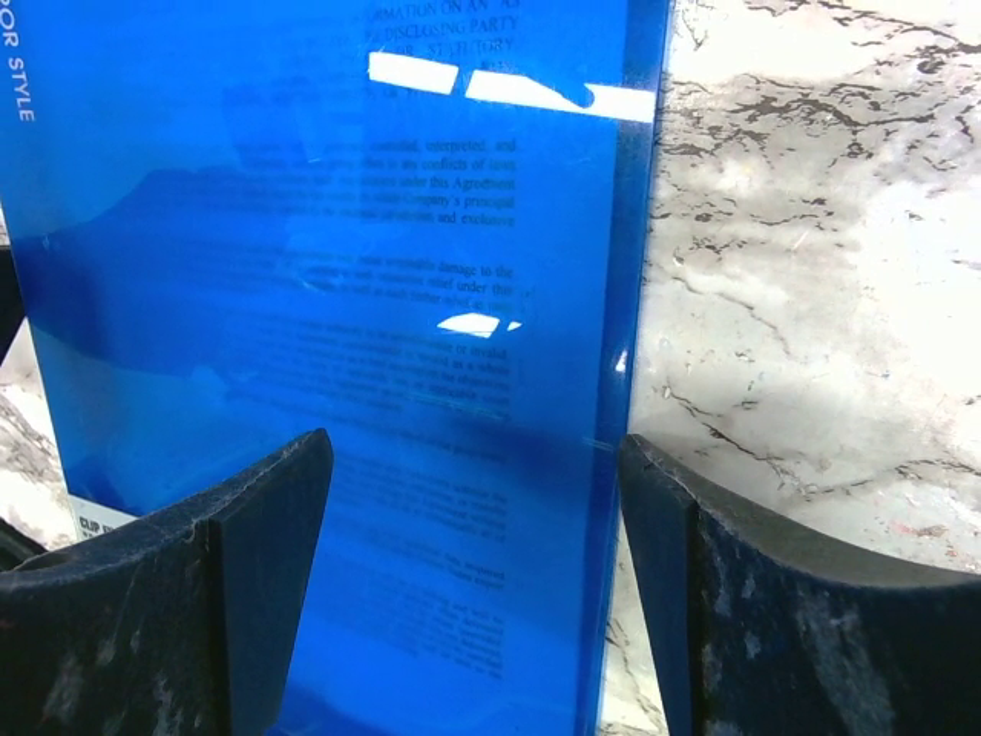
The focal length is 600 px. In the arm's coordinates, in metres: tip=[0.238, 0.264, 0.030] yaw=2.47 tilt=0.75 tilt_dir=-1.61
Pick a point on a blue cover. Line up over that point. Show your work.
Blue cover: at (356, 218)
Where the gripper would land: (508, 425)
Offset right in the image ~ -0.046 m
Offset up in the image ~ 0.055 m
Image right, in the arm's axes = (cos(yaw), sin(yaw)) = (cos(2.47), sin(2.47)) = (-0.783, 0.622)
Image up, in the arm's axes = (-sin(yaw), cos(yaw)) = (-0.622, -0.783)
Move = offset right * image right + offset up * image up = -0.046 * (-0.783, 0.622) + 0.055 * (-0.622, -0.783) = (0.002, -0.072) m
Target = tip + move = (0.238, 0.264) + (0.002, -0.072) = (0.240, 0.192) m
Distance to move = sqrt(0.002**2 + (-0.072)**2) = 0.072 m
Lined up to begin with (within 0.02 m)? 0.072 >= 0.02, so no
